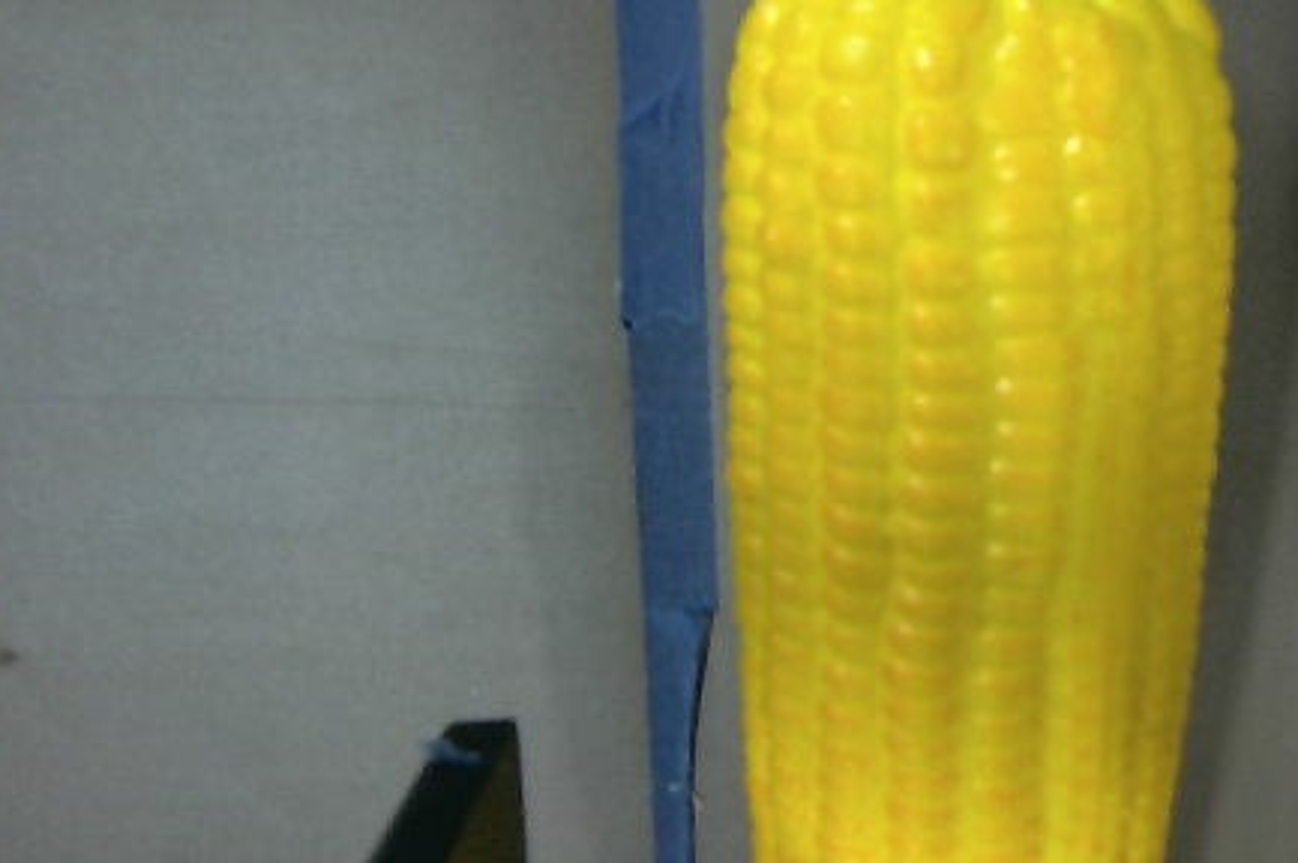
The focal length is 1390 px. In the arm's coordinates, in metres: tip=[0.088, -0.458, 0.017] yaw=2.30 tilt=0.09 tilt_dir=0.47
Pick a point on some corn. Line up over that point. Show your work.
Corn: pixel (978, 196)
Going straight down, the gripper lands at: (937, 745)
Gap right in the image ≈ 0.003 m
Gap up in the image ≈ 0.068 m
Image right, in the arm's axes = (cos(yaw), sin(yaw)) = (cos(2.30), sin(2.30)) = (-0.666, 0.746)
Image up, in the arm's axes = (-sin(yaw), cos(yaw)) = (-0.746, -0.666)
Move = gap right * image right + gap up * image up = 0.003 * (-0.666, 0.746) + 0.068 * (-0.746, -0.666) = (-0.053, -0.043) m
Target = tip + move = (0.088, -0.458) + (-0.053, -0.043) = (0.035, -0.501) m
Distance to move = sqrt((-0.053)^2 + (-0.043)^2) = 0.068 m
Lined up before the move (within 0.02 m)? 0.068 >= 0.02, so no
